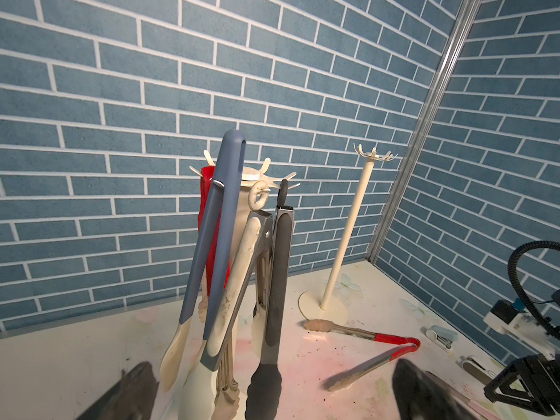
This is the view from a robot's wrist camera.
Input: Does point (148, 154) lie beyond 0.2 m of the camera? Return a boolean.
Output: true
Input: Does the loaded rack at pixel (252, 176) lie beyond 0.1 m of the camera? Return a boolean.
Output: true
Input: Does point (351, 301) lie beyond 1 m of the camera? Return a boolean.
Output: false
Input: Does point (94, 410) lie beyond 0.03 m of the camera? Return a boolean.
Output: true
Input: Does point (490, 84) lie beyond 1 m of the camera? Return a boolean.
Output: false
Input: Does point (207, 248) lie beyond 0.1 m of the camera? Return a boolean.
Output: true
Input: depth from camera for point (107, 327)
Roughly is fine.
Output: 0.49 m
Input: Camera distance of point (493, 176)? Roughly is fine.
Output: 0.70 m
